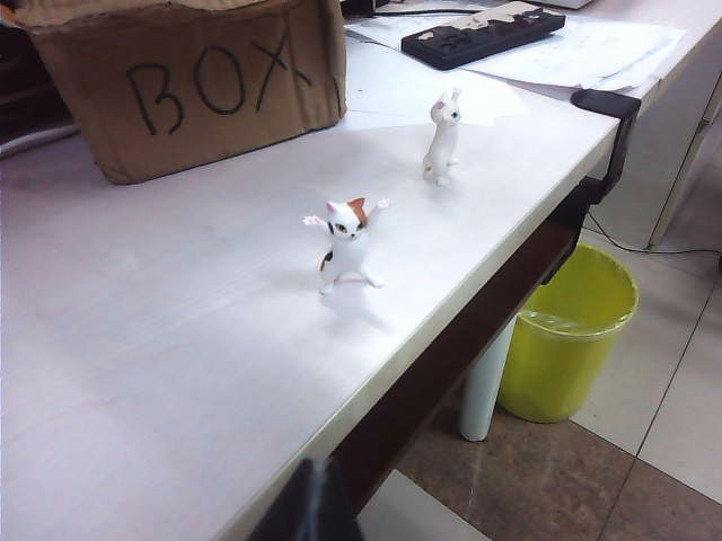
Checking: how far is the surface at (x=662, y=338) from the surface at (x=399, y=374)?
About 120.4 cm
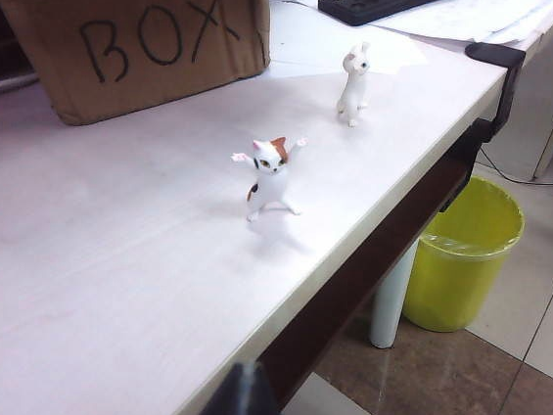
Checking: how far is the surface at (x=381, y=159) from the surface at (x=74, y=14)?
About 23.8 cm
